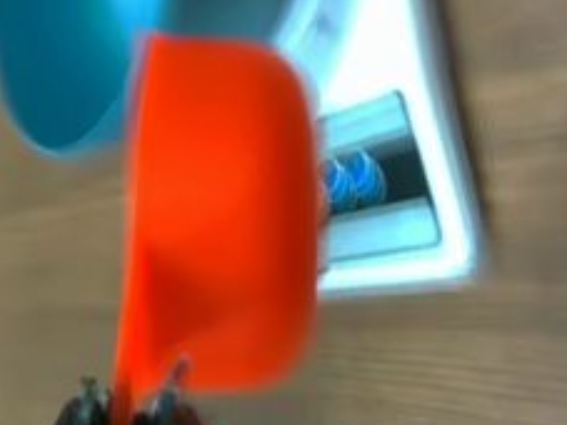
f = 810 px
For this image, determine the depth of the spot at (248, 76). (in cm) Reply in plain English.
About 11.9 centimeters.
Depth to the spot at (123, 403), please. (in cm) Reply in plain English.
Around 8.9 centimeters.
Which has the larger distance to the camera, the spot at (513, 336) or the spot at (36, 93)? Reply in plain English.
The spot at (36, 93), it's more distant.
